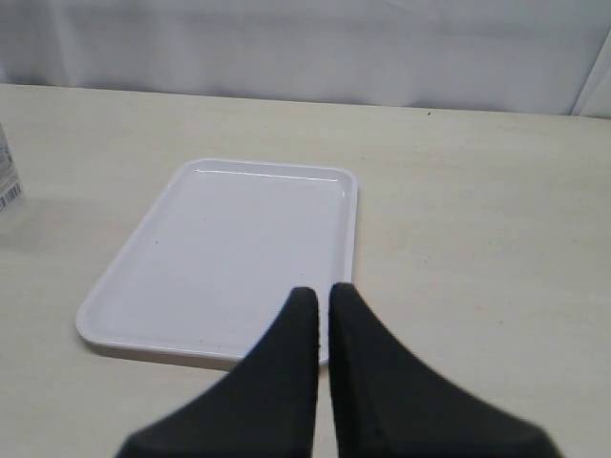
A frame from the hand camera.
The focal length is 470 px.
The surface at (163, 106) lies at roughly 27.5 in from the camera.
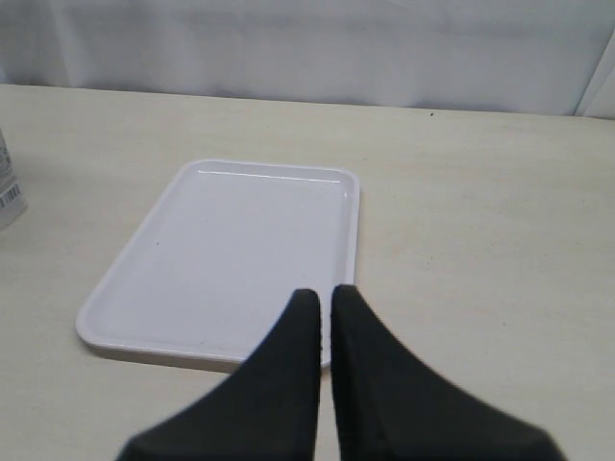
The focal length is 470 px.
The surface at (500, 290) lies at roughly 15.4 in from the camera.
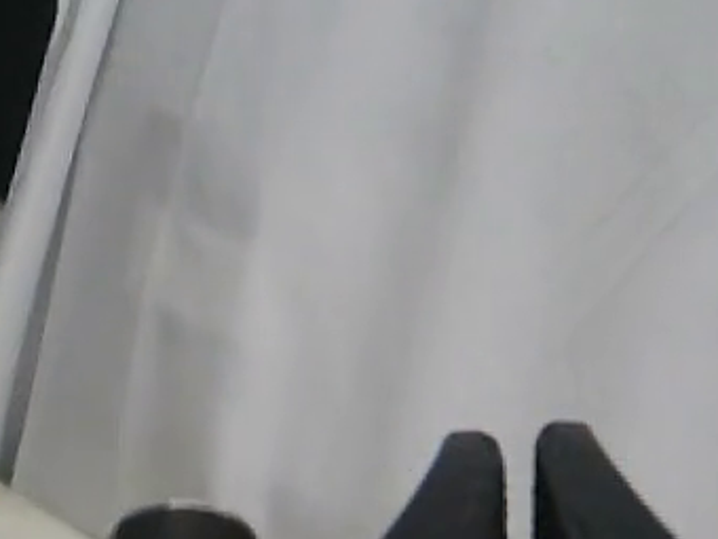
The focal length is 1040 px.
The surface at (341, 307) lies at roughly 27.9 in from the camera.
